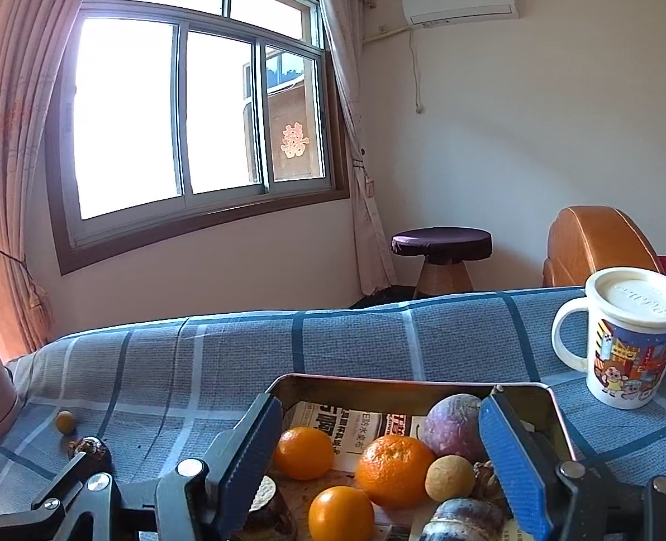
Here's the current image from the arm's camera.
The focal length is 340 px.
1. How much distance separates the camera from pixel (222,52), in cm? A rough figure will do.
147
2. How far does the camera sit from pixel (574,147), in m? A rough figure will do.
1.74
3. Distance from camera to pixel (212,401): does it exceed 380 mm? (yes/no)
No
